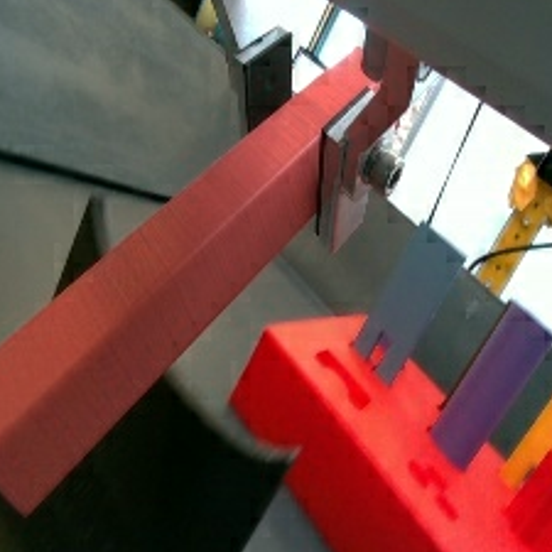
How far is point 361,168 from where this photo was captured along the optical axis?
119mm

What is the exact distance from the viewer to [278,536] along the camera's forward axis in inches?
8.27

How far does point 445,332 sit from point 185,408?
44.5cm

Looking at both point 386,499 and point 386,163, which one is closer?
point 386,163

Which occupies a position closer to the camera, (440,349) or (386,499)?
(386,499)

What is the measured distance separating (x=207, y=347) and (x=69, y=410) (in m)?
0.199

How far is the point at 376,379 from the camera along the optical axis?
0.310 m

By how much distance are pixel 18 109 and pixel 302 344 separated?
267 mm

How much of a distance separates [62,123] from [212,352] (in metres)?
0.208

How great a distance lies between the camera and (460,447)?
0.280 m

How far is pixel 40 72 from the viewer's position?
32.7 centimetres

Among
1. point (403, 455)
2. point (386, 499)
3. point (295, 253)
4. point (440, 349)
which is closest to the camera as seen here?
point (386, 499)

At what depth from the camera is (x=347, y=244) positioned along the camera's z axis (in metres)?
0.563

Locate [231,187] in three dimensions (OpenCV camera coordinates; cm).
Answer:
(-1.4, -2.1, 11.8)

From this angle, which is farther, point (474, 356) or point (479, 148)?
point (479, 148)

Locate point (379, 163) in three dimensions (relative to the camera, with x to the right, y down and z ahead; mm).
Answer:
(32, -26, 118)

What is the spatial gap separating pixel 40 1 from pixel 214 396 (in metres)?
0.306

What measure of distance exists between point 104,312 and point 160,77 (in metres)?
0.421

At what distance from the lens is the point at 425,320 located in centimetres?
30.1

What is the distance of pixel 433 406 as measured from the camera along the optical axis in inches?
14.01

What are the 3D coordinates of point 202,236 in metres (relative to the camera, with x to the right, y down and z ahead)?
(-0.021, -0.008, 0.110)

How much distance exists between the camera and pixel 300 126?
12.8 cm

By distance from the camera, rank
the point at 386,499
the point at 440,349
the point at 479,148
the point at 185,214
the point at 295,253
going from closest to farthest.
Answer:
the point at 185,214 < the point at 386,499 < the point at 440,349 < the point at 295,253 < the point at 479,148
